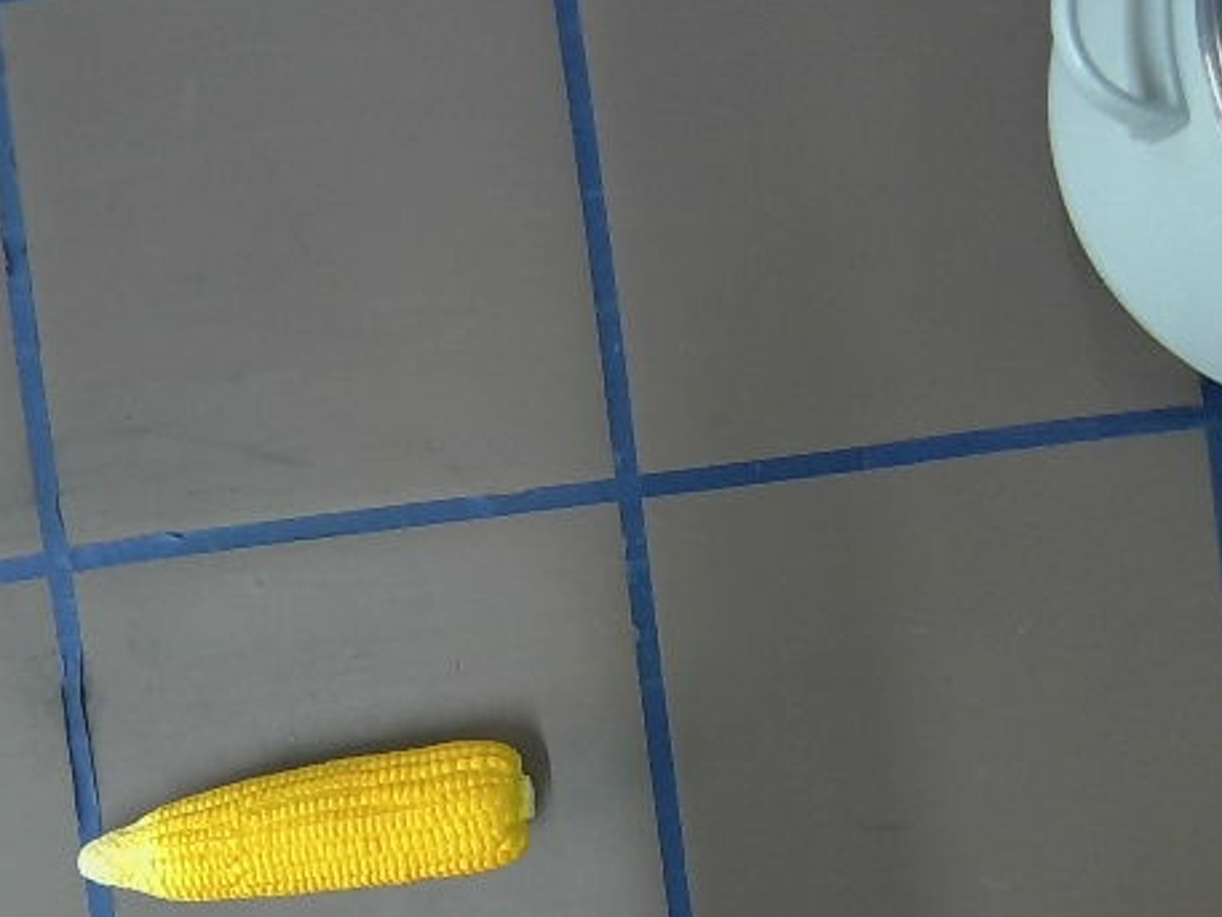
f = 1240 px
Edge to edge, how wide is the corn @ (437,808) in inches? A rough figure will do. 2
how big is the corn @ (437,808) lengthwise
Measure in inches. A rough figure will do. 7
What's farther from the viewpoint: the pot @ (1215,97) or the corn @ (437,808)? corn
how far away is the pot @ (1215,97) from the corn @ (437,808)
Measure in inches. A rough figure will do. 14
